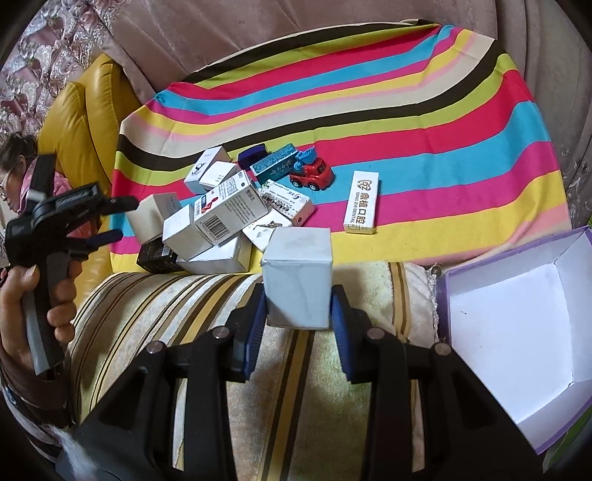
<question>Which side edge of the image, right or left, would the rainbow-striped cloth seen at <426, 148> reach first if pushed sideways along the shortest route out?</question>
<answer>Right</answer>
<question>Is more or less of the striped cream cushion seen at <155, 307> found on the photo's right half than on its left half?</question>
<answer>Less</answer>
